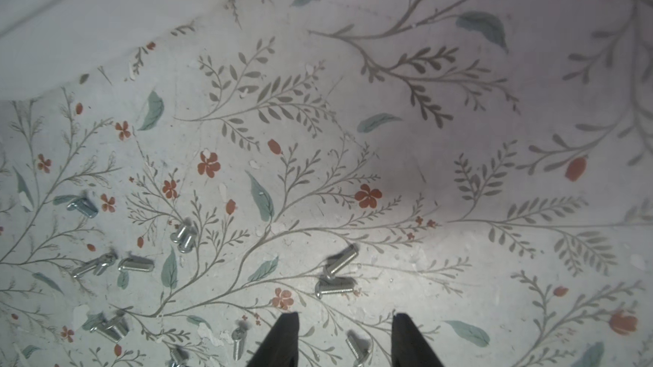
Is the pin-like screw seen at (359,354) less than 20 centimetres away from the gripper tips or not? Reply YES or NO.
YES
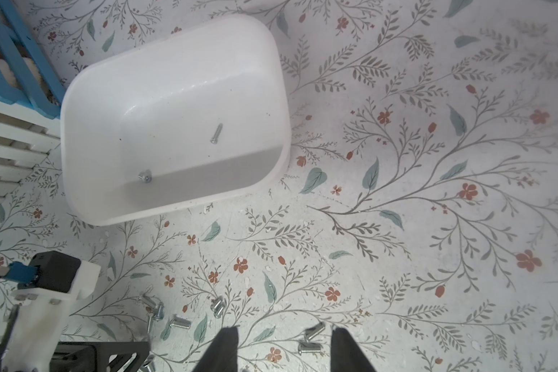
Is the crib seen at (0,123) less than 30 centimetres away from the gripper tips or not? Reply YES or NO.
NO
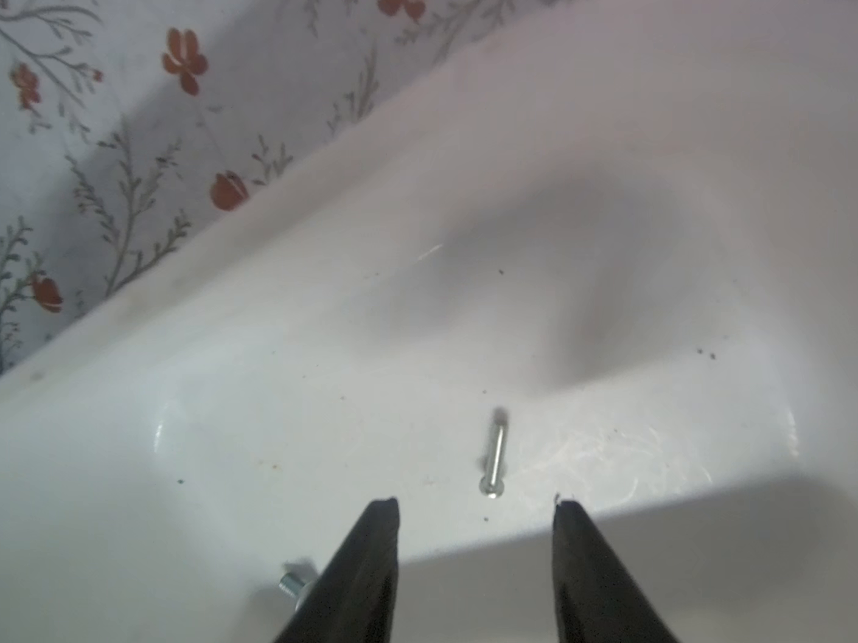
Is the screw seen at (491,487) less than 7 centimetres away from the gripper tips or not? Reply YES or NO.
YES
